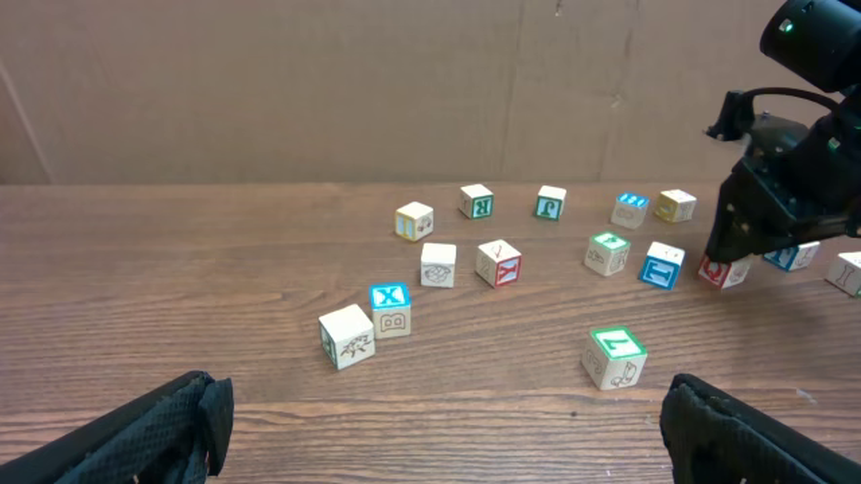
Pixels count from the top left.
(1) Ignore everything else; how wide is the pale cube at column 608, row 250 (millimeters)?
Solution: 37 mm
